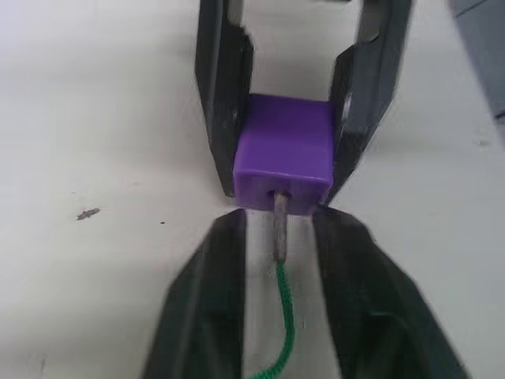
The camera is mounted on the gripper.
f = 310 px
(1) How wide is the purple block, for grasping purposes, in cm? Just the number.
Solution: 2.7
